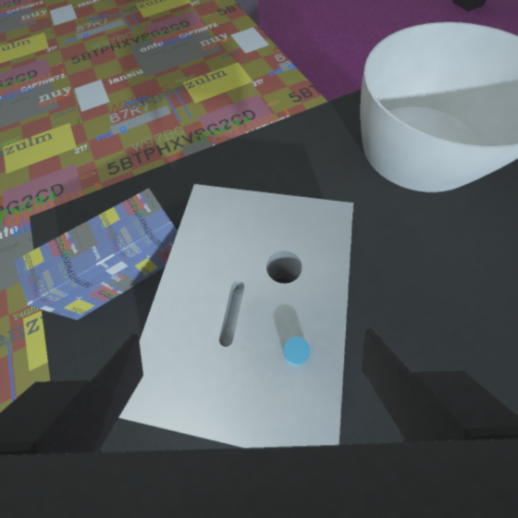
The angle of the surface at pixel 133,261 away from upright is 0 degrees.
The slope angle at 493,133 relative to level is 70 degrees.
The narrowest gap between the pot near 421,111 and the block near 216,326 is 8 centimetres.
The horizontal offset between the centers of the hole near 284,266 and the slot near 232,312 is 5 centimetres.
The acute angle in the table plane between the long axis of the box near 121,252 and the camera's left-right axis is 34 degrees.
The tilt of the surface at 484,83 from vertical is 16 degrees.
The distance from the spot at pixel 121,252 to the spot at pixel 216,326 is 11 centimetres.
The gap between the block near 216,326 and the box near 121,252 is 1 centimetre.
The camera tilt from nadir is 24 degrees.
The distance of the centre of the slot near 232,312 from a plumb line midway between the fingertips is 4 centimetres.
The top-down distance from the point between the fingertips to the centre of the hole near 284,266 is 7 centimetres.
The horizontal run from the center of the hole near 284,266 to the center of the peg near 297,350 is 6 centimetres.
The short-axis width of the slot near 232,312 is 1 centimetre.
